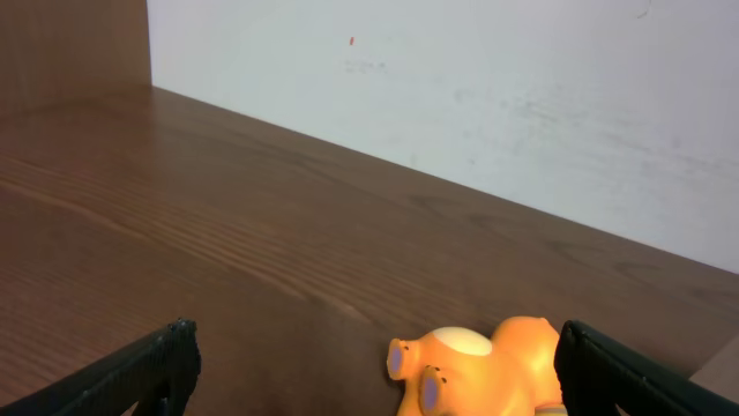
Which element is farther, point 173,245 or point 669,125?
point 669,125

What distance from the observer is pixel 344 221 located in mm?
448

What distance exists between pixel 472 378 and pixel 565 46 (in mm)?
457

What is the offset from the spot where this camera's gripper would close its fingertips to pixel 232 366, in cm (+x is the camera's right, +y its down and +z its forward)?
(-9.6, 7.6, 16.5)

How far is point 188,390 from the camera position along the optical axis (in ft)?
0.300

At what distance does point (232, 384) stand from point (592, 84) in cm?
54.3

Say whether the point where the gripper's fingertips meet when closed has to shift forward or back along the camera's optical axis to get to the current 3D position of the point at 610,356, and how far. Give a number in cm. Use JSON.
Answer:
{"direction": "back", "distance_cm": 2.1}

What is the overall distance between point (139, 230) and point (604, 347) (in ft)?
1.273

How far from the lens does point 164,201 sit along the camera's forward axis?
40.3 cm

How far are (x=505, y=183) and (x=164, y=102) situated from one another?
586 millimetres

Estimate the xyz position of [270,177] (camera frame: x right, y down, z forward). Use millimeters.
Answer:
(-135, -42, 500)

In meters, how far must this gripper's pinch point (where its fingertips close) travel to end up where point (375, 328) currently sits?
0.234

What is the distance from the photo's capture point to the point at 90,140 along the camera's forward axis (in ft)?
1.570

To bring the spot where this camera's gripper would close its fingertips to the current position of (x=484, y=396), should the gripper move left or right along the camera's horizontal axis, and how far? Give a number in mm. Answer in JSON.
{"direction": "right", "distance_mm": 64}

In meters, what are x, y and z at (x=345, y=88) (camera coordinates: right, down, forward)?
(-0.042, -0.190, 0.591)

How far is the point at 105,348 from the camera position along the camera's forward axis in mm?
250

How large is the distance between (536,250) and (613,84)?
0.795ft

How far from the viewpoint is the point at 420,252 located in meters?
0.429

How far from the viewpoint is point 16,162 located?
0.406m

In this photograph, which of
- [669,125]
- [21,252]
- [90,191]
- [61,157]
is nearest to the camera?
[21,252]

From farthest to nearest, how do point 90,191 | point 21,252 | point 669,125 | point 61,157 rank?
1. point 669,125
2. point 61,157
3. point 90,191
4. point 21,252

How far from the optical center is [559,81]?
0.509 m

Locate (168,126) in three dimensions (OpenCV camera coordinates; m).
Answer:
(-0.309, -0.125, 0.565)

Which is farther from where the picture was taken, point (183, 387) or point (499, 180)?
point (499, 180)

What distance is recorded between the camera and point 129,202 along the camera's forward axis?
0.388 meters

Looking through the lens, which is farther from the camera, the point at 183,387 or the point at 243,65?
the point at 243,65

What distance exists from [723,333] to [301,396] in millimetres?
485
